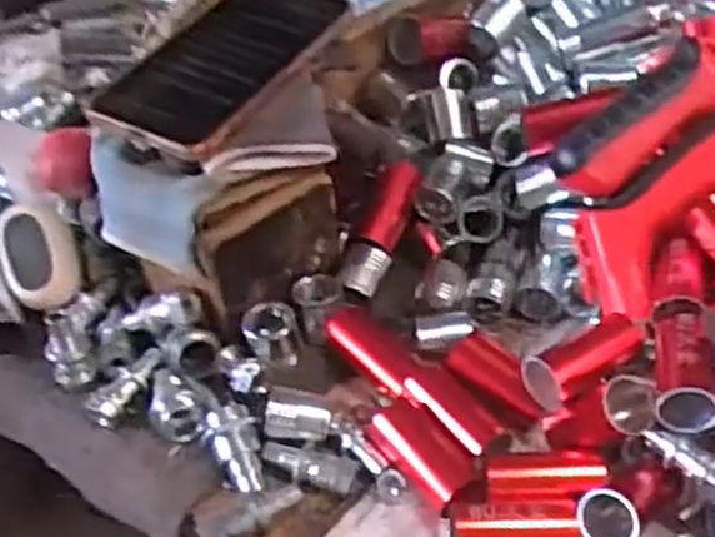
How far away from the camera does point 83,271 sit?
57.8cm

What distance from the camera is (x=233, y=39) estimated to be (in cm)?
54.7

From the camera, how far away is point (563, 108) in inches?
21.67

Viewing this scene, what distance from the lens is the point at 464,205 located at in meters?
0.582

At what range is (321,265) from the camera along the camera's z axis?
55.5 centimetres

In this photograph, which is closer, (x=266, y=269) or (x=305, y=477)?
(x=305, y=477)

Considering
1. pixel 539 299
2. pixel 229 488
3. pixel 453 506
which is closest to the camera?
pixel 453 506

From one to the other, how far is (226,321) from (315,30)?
0.181 meters

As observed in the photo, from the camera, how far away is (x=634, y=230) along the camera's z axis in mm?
498

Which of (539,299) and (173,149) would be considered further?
(539,299)

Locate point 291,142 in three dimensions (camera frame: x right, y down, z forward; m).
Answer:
(-0.034, -0.067, 0.509)

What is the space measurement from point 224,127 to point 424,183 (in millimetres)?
141

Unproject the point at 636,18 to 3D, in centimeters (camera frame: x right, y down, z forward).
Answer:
(17.6, -15.6, 57.7)

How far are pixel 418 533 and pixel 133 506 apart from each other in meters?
0.158

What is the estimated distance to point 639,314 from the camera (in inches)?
19.34

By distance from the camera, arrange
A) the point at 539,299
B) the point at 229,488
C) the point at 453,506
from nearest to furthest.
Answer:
1. the point at 453,506
2. the point at 229,488
3. the point at 539,299

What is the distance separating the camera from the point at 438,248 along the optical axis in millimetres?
586

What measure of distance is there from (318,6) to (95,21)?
294 mm

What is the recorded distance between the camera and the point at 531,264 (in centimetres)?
57.0

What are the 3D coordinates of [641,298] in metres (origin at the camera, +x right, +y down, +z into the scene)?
(0.158, 0.016, 0.493)

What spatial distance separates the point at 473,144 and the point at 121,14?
1.197ft

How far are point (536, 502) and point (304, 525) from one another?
0.396 feet
